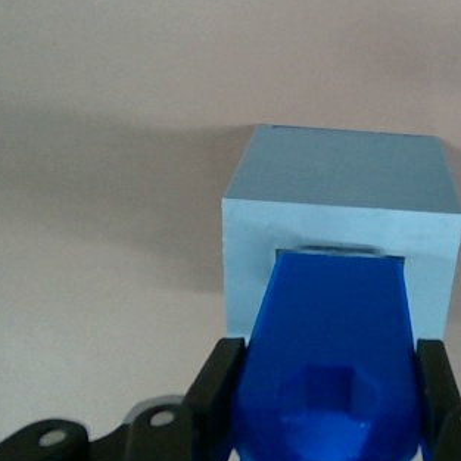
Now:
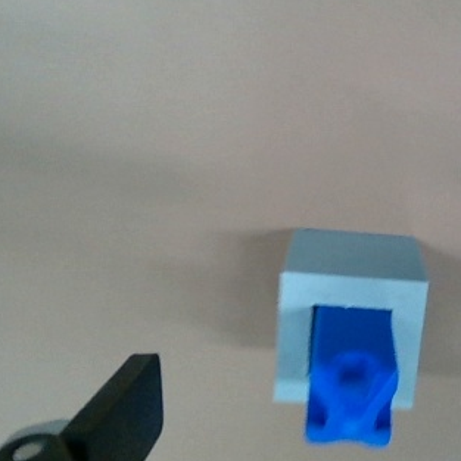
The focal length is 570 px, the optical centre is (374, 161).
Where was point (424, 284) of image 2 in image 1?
[456, 217]
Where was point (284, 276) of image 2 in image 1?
[231, 205]
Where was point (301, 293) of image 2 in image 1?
[257, 232]
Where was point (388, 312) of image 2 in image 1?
[397, 260]
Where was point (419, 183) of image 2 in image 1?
[446, 55]
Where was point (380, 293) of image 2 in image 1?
[385, 232]
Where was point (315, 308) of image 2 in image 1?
[281, 256]
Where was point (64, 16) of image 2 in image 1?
out of view
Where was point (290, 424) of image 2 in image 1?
hidden
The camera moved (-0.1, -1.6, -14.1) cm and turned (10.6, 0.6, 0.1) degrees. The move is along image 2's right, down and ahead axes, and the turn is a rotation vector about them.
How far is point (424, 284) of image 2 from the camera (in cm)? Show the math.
Match in image 1: (456, 217)
Lens distortion: small
Corrected for the turn = (456, 217) rotated by (-10.6, -0.6, -0.1) degrees = (453, 326)
Parallax in y = 326 − 284 = 42 px
Pixels from centre = 326 − 161 = 165 px
Depth = (focal length × move down − pixels from centre × move ahead) / parallax = (570 × (-1.6) − 165 × (-14.1)) / 42 = (-912 − (-2326.5)) / 42 = 1414.5 / 42 = 33.7 cm
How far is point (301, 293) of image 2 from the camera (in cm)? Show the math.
Match in image 1: (257, 232)
Lens distortion: small
Corrected for the turn = (257, 232) rotated by (-10.6, -0.6, -0.1) degrees = (246, 343)
Parallax in x = 246 − 301 = -55 px
Pixels from centre = 246 − 374 = -128 px
Depth = (focal length × move right − pixels from centre × move ahead) / parallax = (570 × (-0.1) − (-128) × (-14.1)) / (-55) = (-57 − 1804.8) / (-55) = -1861.8 / (-55) = 33.9 cm
